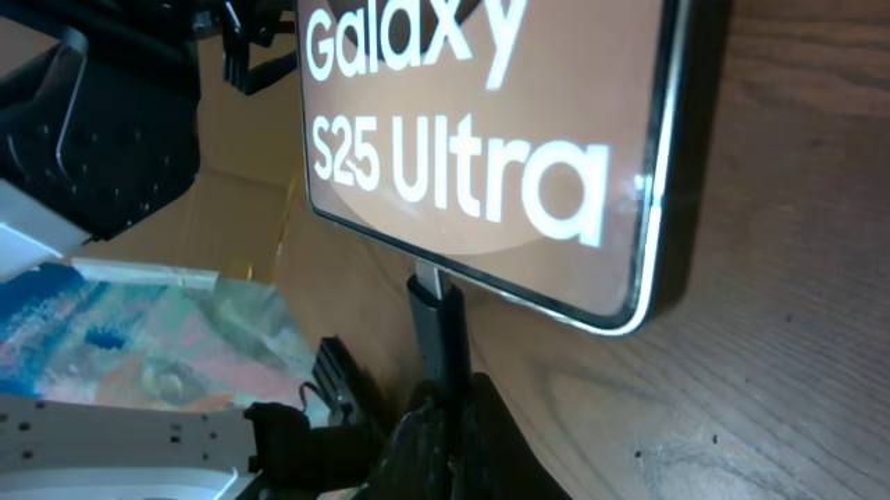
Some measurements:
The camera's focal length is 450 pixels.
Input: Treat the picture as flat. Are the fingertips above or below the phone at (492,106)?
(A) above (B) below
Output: B
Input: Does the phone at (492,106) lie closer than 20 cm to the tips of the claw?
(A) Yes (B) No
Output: A
